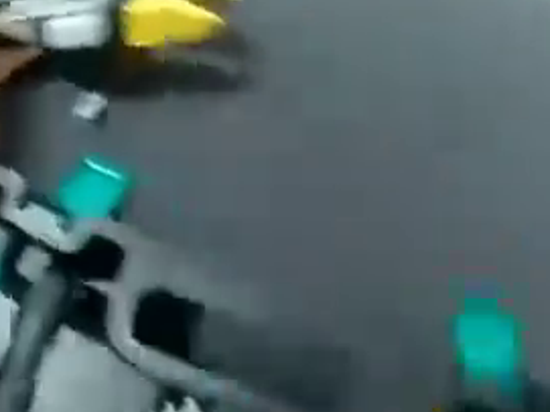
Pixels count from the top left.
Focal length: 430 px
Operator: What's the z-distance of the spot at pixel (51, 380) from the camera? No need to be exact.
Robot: 6 in
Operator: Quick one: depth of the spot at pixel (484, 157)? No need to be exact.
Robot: 10 in
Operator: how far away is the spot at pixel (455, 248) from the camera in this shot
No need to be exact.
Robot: 9 in
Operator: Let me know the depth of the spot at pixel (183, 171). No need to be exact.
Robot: 10 in
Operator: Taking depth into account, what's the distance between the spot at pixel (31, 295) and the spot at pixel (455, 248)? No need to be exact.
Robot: 9 in
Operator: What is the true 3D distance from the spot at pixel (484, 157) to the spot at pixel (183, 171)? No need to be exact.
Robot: 7 in
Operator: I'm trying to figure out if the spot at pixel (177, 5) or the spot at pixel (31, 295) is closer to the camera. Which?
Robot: the spot at pixel (31, 295)
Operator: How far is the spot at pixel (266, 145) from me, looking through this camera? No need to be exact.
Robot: 10 in
